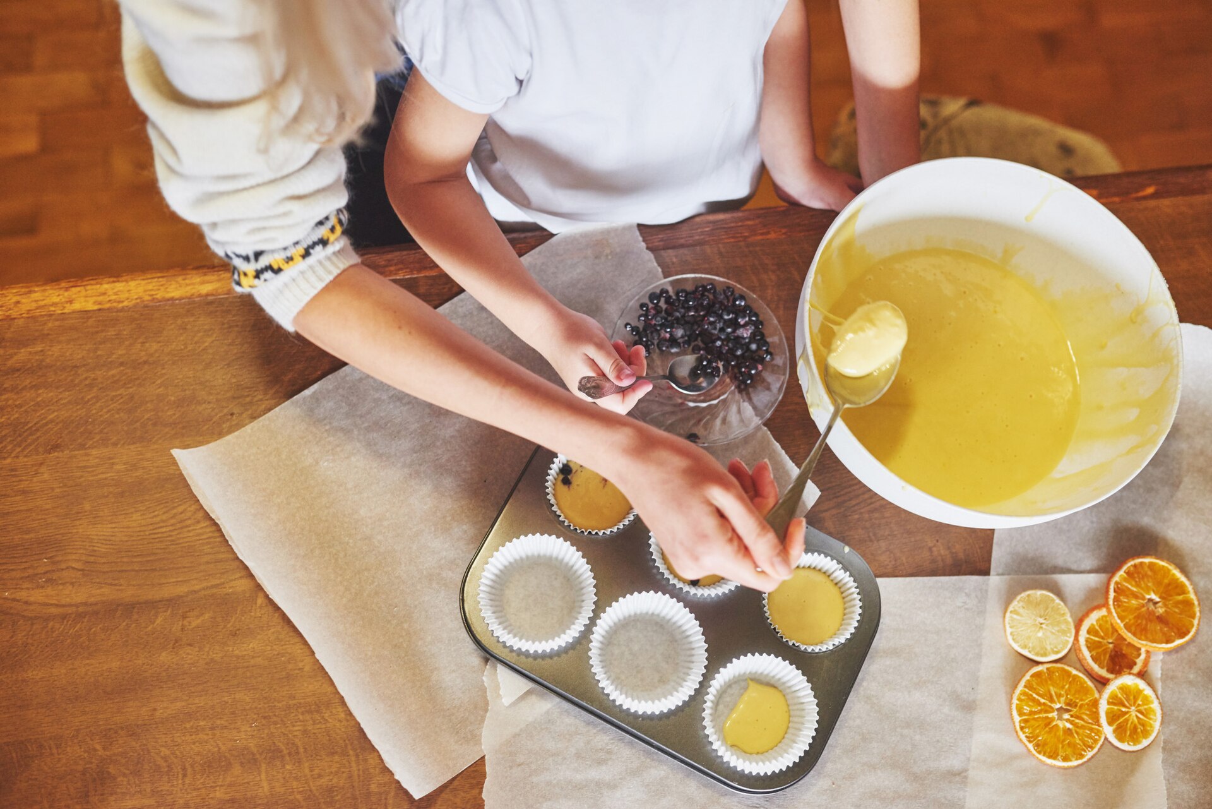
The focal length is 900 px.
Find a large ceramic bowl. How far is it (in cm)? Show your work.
Location: (1075, 292)
Endpoints: (875, 183), (1159, 445)
Span in pixels = sqrt((1159 - 875)^2 + (445 - 183)^2) = 386 px
Physical span ≈ 23.9 cm
Distance from the camera = focal length * physical span / span in pixels = 900 * 23.9 / 386 = 55.7 cm
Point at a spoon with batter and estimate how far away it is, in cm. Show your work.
Location: (851, 383)
Endpoints: (776, 533), (890, 304)
Span in pixels = sqrt((890 - 776)^2 + (533 - 304)^2) = 256 px
Physical span ≈ 14.9 cm
Distance from the camera = focal length * physical span / span in pixels = 900 * 14.9 / 256 = 52.4 cm
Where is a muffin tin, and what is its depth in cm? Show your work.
Location: (714, 619)
Endpoints: (474, 557), (845, 702)
Span in pixels = sqrt((845 - 474)^2 + (702 - 557)^2) = 398 px
Physical span ≈ 26.6 cm
Distance from the camera = focal length * physical span / span in pixels = 900 * 26.6 / 398 = 60.2 cm
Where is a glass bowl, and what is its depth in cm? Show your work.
Location: (724, 395)
Endpoints: (632, 301), (759, 426)
Span in pixels = sqrt((759 - 632)^2 + (426 - 301)^2) = 178 px
Physical span ≈ 12.4 cm
Distance from the camera = focal length * physical span / span in pixels = 900 * 12.4 / 178 = 62.7 cm
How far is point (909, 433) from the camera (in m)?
0.545
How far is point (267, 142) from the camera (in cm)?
45.3
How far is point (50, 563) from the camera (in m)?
0.622
